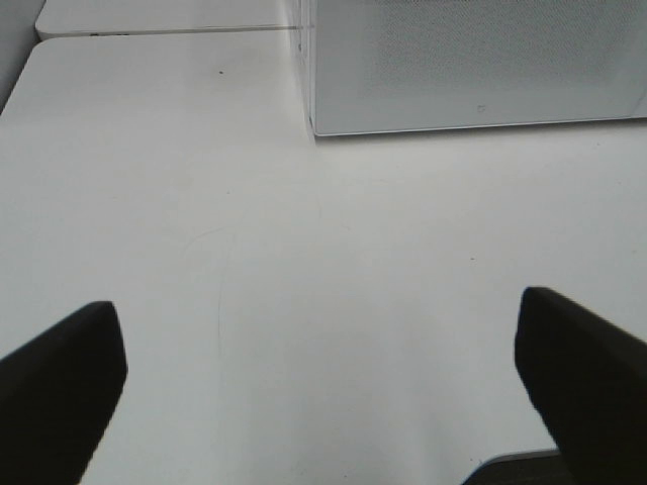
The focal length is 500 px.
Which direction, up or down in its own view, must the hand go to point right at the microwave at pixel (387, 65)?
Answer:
up
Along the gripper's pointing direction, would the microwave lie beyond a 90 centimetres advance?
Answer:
no
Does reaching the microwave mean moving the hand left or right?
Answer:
right
